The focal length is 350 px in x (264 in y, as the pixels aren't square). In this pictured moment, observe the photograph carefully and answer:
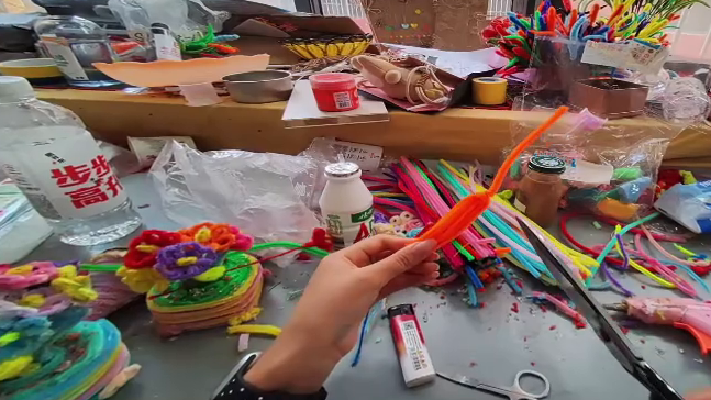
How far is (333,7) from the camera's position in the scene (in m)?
1.039

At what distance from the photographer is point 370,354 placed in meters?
0.326

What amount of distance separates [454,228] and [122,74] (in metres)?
0.652

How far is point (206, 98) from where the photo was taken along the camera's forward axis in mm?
637

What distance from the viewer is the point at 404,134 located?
547 mm

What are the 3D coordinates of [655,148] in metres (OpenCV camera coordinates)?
(0.394, -0.084, 0.365)

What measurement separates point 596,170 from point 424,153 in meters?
0.275

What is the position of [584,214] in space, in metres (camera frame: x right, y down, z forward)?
(0.314, 0.036, 0.435)

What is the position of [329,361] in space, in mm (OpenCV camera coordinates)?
(-9, 119, 238)

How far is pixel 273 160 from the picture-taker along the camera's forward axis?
43.1 cm

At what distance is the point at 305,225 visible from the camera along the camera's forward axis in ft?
1.463

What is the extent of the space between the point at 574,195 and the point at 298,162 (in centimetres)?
37.1

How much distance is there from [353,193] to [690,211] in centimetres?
41.2

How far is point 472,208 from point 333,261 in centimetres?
10.6

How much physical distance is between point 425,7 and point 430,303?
1.040 meters

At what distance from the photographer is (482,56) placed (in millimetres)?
757

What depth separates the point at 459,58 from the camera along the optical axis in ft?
2.521

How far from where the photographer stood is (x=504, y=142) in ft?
1.619
